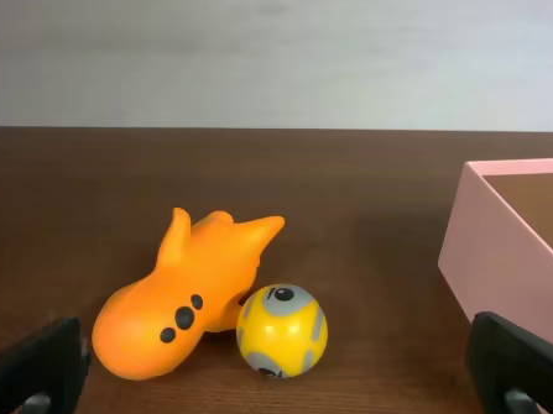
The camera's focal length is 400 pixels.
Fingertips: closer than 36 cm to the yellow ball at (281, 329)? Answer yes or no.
yes
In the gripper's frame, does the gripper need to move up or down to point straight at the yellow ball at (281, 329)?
down
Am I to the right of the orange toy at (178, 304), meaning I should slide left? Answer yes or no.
yes
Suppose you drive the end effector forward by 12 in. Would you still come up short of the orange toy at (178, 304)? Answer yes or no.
no
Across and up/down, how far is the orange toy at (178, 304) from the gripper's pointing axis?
6.3 cm left, 9.9 cm down
